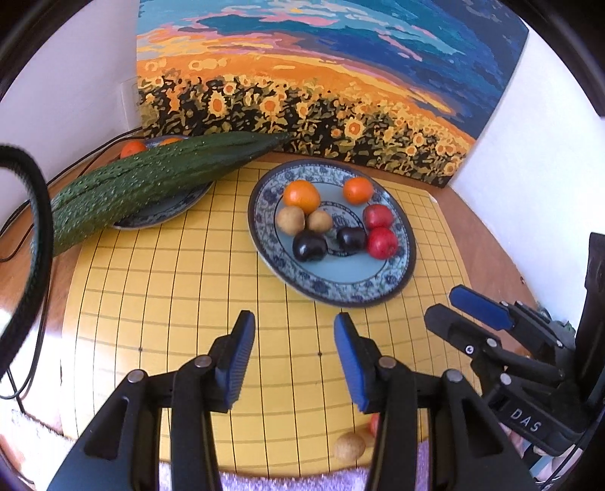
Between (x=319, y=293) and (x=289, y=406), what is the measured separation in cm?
9.1

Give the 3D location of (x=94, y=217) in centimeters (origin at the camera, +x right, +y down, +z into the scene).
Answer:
(-16.3, -3.3, 13.7)

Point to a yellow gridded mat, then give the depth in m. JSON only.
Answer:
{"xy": [169, 302], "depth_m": 0.165}

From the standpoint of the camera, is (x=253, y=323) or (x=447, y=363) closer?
(x=253, y=323)

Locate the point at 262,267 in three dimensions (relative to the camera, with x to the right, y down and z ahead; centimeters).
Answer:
(-2.5, 0.8, 19.7)

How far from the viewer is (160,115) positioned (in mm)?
211

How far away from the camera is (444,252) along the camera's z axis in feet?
0.85

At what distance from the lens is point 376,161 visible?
30.4 centimetres

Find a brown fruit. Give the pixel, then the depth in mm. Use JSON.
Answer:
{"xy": [349, 447], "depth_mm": 119}

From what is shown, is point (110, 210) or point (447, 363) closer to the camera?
point (110, 210)

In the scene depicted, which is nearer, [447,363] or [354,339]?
[354,339]

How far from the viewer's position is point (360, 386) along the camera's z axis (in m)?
0.07

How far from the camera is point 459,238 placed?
0.951 ft

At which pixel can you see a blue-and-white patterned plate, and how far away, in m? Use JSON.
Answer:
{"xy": [332, 290], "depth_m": 0.188}

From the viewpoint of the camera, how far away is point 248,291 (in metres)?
0.18

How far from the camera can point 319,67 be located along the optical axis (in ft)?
0.62

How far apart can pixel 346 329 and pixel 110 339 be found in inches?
7.04

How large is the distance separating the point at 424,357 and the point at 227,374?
0.20 m

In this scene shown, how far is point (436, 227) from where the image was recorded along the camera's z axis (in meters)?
0.28

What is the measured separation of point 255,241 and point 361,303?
99 millimetres
